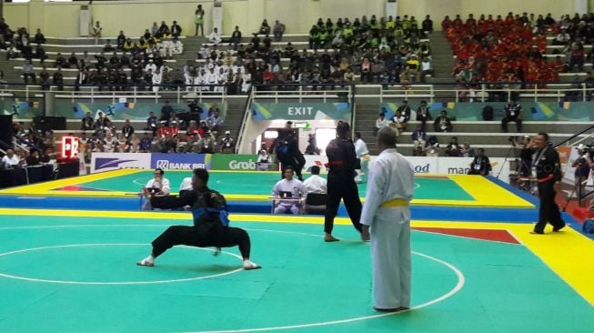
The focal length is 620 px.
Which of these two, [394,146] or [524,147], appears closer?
[394,146]

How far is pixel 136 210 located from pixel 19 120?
19953mm

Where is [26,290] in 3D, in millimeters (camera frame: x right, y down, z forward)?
(-2911, 1338, 6637)

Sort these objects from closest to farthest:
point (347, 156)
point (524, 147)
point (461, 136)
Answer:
point (347, 156) → point (524, 147) → point (461, 136)

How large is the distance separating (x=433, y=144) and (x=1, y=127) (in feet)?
54.9

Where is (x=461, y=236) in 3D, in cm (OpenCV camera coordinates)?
(277, 117, 1036)

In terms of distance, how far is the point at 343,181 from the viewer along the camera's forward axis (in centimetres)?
948

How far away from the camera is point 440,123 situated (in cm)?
2706

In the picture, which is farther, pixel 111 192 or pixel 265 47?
pixel 265 47

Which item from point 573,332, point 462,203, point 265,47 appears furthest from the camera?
point 265,47

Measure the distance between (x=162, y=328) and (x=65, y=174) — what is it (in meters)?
18.9

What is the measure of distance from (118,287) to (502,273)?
15.2ft

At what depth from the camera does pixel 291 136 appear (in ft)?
58.3

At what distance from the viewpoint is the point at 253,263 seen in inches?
312

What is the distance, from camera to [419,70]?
3159 cm

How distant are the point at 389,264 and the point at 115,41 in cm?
3737

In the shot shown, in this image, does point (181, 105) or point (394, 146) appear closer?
point (394, 146)

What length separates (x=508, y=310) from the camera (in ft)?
20.0

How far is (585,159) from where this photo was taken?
17578 mm

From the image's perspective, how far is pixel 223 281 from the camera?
7.08 m

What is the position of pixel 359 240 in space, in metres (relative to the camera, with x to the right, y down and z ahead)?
(1.00, 1.19, 9.86)

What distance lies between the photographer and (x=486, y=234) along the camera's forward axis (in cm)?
1055

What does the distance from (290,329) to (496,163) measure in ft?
64.0
